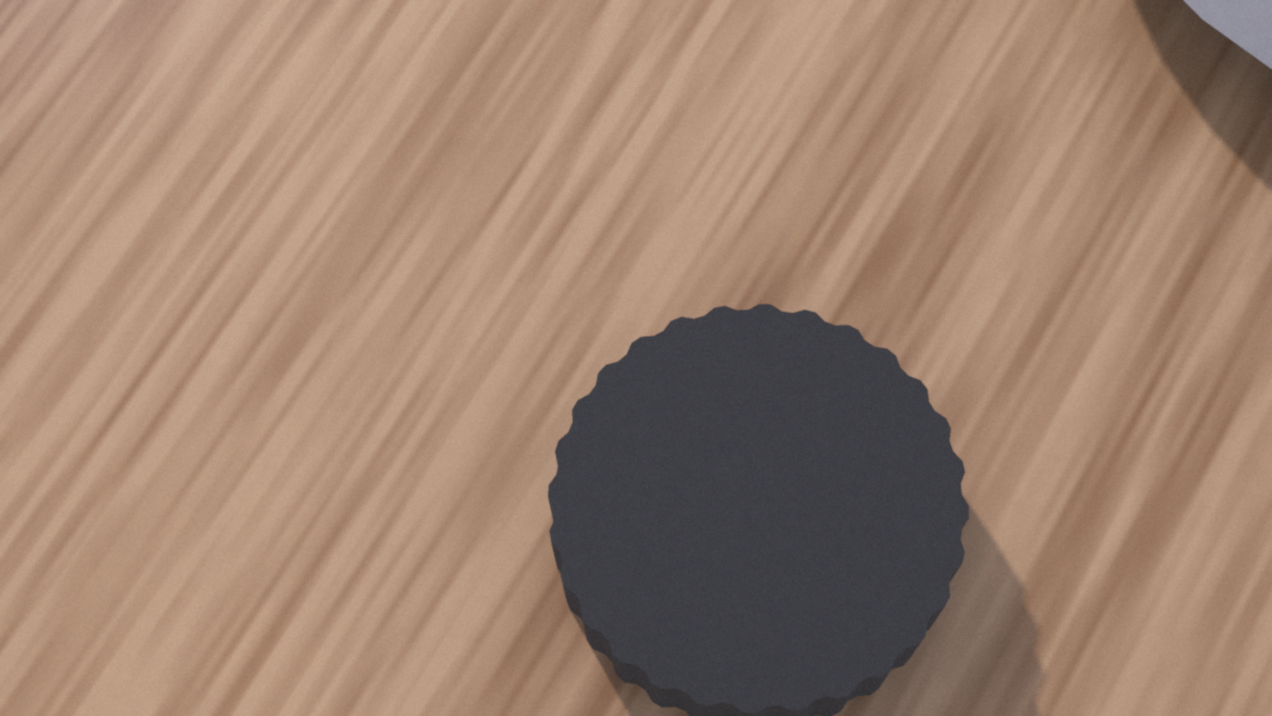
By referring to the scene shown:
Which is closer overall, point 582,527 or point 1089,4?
point 582,527

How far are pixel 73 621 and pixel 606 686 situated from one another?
7.7cm

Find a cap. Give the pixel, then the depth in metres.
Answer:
(757, 514), 0.267 metres

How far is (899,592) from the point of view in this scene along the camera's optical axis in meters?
0.263

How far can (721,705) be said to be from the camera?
0.261 m

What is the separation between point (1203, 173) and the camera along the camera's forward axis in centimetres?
30.0

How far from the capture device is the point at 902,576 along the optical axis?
0.264 metres

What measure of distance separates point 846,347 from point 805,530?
0.088ft

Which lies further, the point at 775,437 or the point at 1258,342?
the point at 1258,342

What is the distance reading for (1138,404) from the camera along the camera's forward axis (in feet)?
0.945

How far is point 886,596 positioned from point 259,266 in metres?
0.107

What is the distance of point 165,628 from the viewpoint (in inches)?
11.00

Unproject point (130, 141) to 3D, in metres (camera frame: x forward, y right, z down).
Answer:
(0.304, -0.078, -0.033)

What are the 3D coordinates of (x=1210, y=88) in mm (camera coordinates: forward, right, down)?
(304, 89, -42)

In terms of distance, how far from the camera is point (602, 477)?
0.881 ft

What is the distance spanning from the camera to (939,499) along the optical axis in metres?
0.267

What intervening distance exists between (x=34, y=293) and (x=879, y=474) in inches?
5.09
